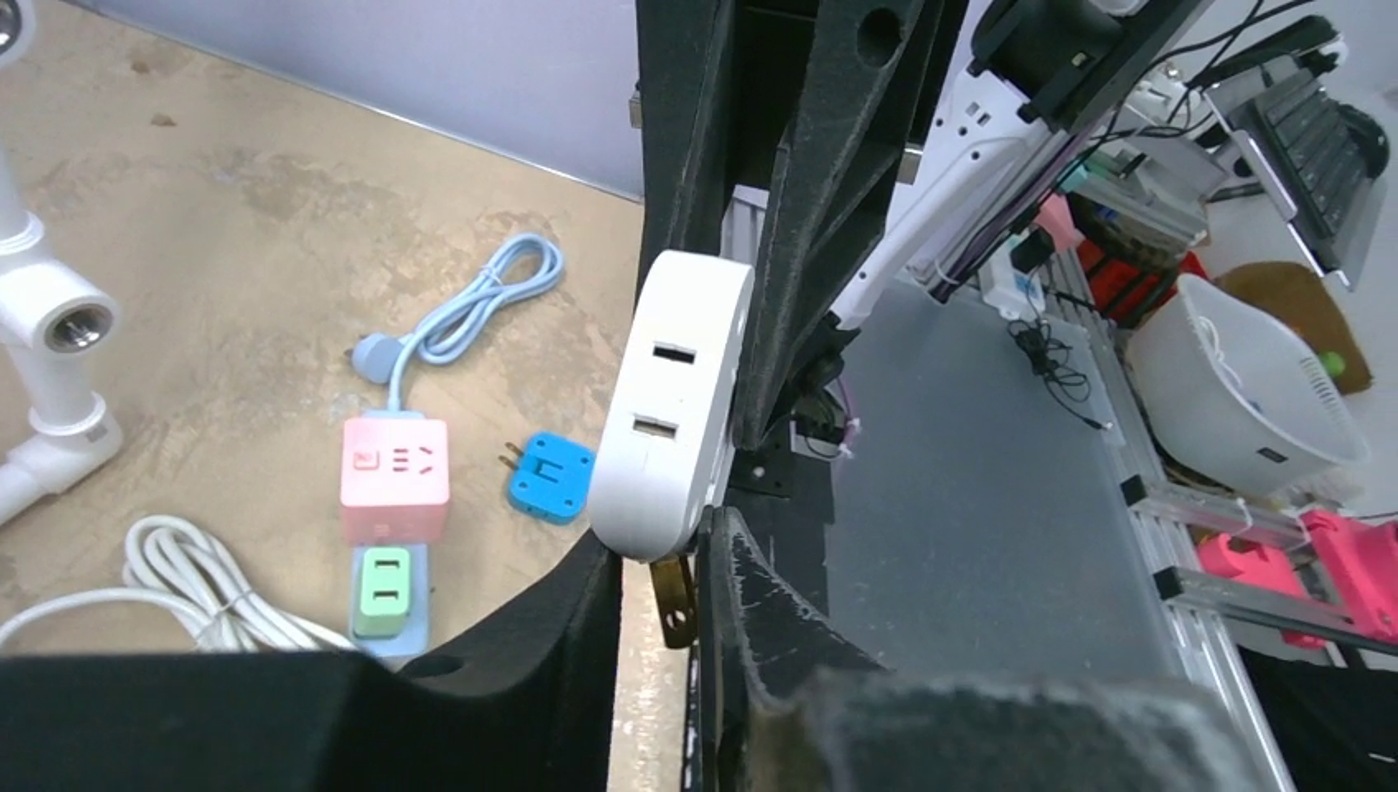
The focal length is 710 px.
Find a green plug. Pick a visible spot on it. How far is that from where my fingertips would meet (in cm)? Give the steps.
Where the fingertips would meet: pixel (671, 518), depth: about 14.8 cm
Green plug: pixel (386, 573), depth: about 39.3 cm
Ahead = object depth - fingertip depth = 39.3 - 14.8 = 24.5 cm
Right of the fingertips: about -17.2 cm
Down from the fingertips: about 7.1 cm
Distance = sqrt(ahead^2 + right^2 + down^2) = sqrt(24.5^2 + (-17.2)^2 + 7.1^2) = 30.8 cm
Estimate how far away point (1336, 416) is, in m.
1.085
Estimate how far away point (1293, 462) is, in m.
1.019
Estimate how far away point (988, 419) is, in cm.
78.3
